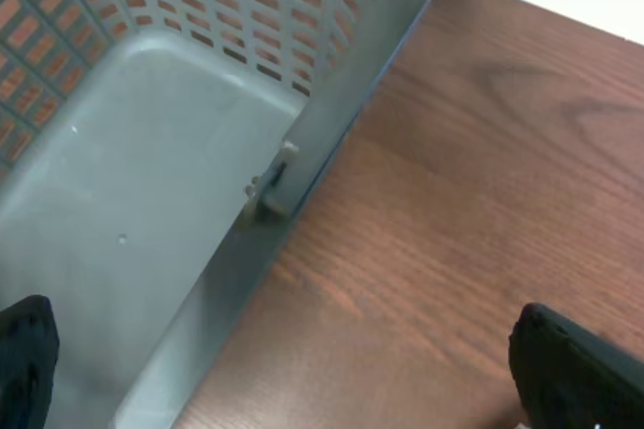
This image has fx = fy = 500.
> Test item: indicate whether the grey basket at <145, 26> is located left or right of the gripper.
Left
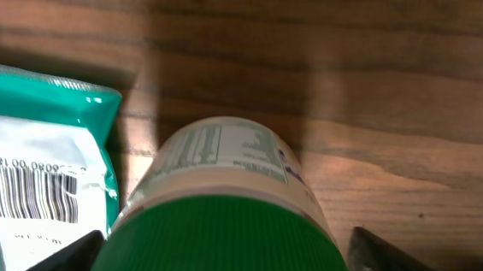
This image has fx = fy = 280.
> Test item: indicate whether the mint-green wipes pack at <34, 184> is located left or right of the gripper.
Left
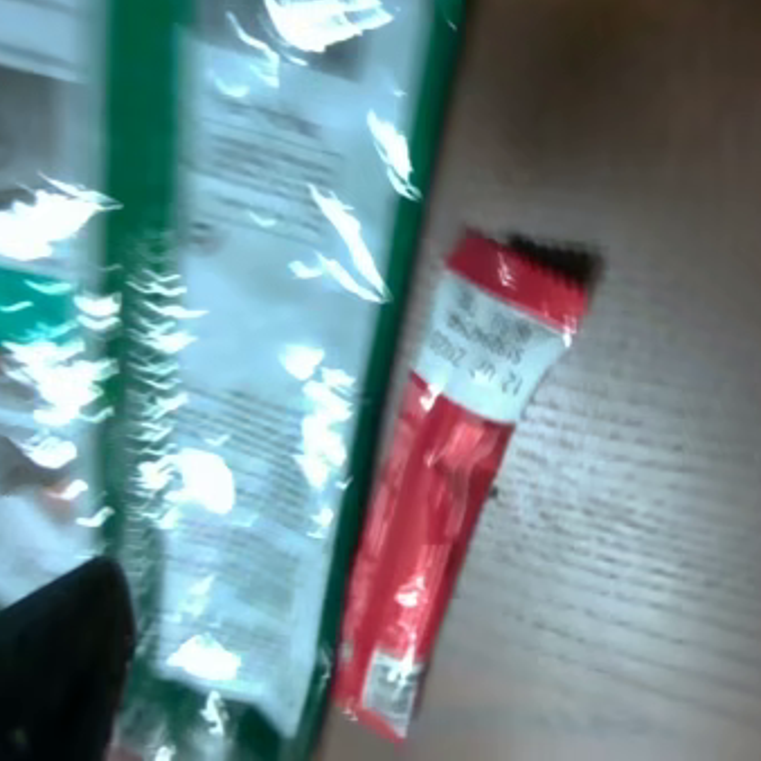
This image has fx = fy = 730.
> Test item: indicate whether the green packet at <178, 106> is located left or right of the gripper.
Left
